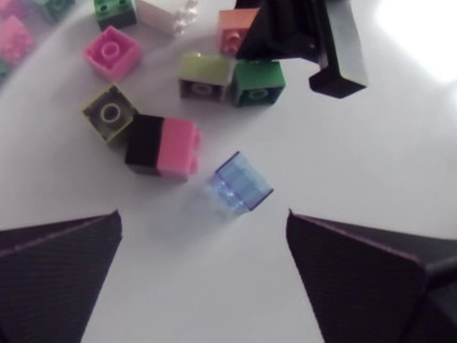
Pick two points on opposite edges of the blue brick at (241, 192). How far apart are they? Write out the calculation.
Real size ≈ 3.0 cm
Edges: (219, 168), (254, 207)
Apparent size = √((254 - 219)² + (207 - 168)²) = 52 px
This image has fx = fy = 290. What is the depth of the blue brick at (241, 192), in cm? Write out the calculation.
Distance = focal length × real size / apparent size = 290 × 3.0 / 52 = 16.7 cm
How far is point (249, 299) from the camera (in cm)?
17.5
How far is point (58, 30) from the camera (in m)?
0.23
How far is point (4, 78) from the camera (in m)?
0.20
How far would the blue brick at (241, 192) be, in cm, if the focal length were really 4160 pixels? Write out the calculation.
Distance = focal length × real size / apparent size = 4160 × 3.0 / 52 = 240.0 cm
